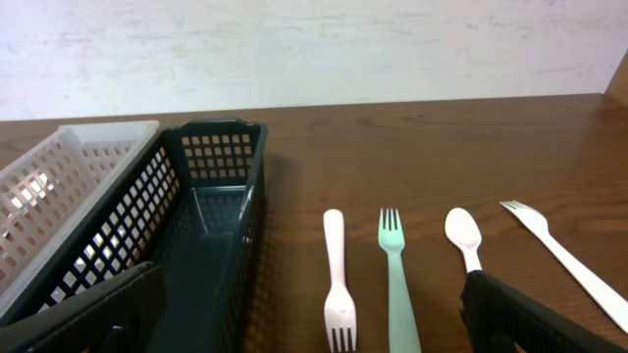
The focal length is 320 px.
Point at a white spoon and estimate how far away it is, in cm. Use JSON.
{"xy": [461, 226], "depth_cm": 32.4}
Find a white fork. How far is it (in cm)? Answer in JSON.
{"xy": [340, 323], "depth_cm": 24.9}
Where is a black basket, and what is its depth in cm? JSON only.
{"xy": [178, 216], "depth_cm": 36.9}
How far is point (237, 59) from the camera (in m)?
0.542
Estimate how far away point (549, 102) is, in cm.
57.6
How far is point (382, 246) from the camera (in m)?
0.316
